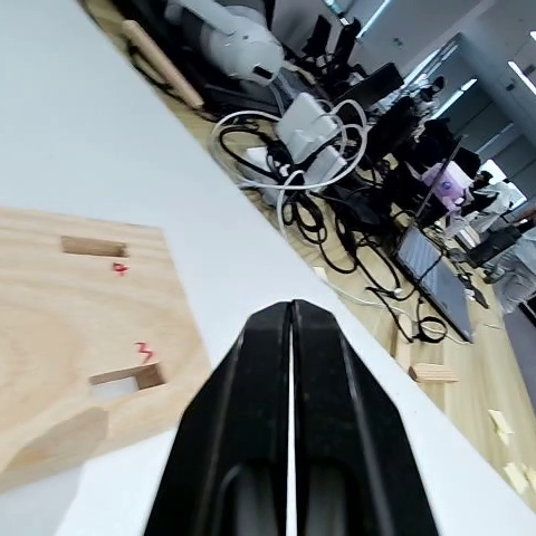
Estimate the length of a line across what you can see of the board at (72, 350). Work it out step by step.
True size ≈ 13.9 cm
Endpoints: (72, 217), (72, 466)
Size in the image = 466 - 217 = 249 px
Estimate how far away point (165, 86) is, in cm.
46.7
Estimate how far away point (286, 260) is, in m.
0.392
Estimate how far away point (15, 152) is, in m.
0.236
